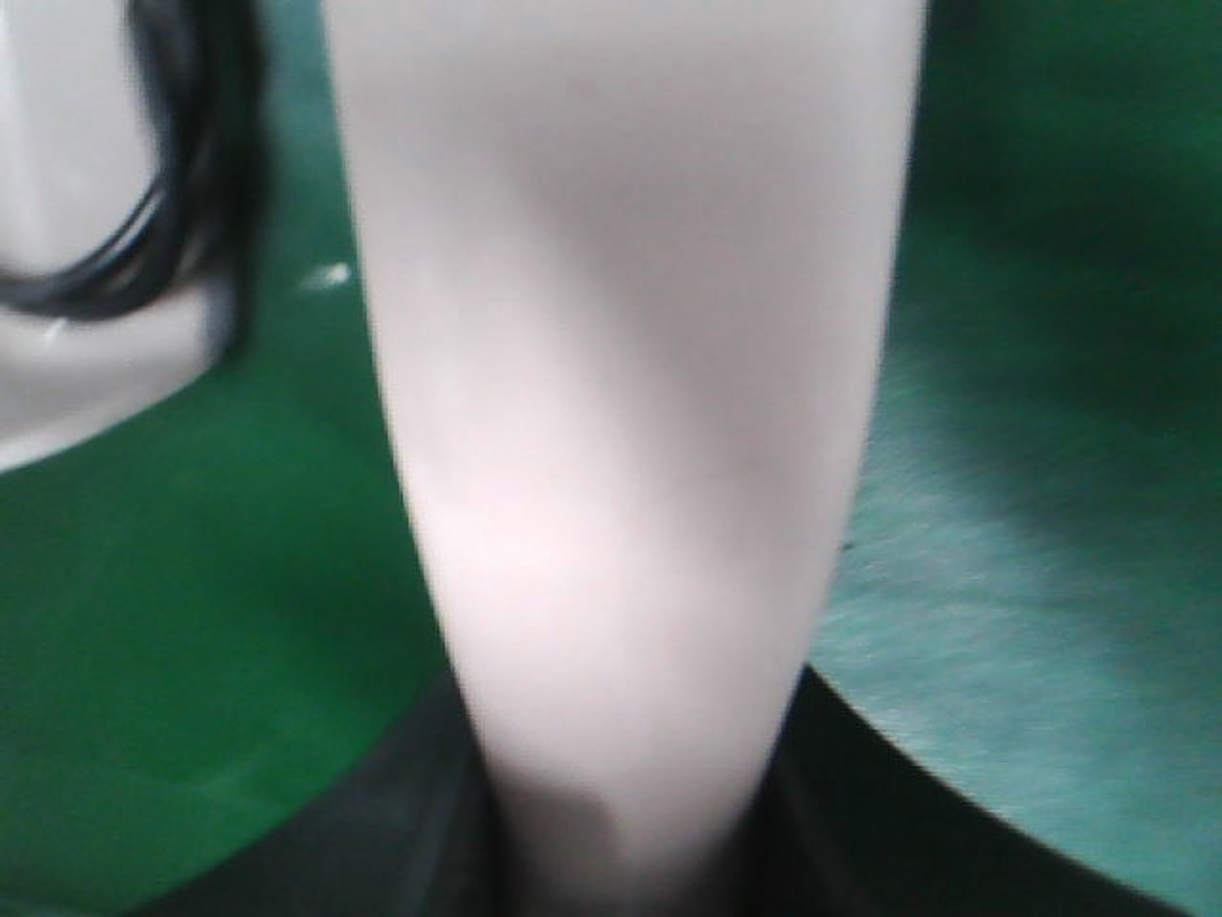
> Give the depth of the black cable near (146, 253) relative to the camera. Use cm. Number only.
11.8
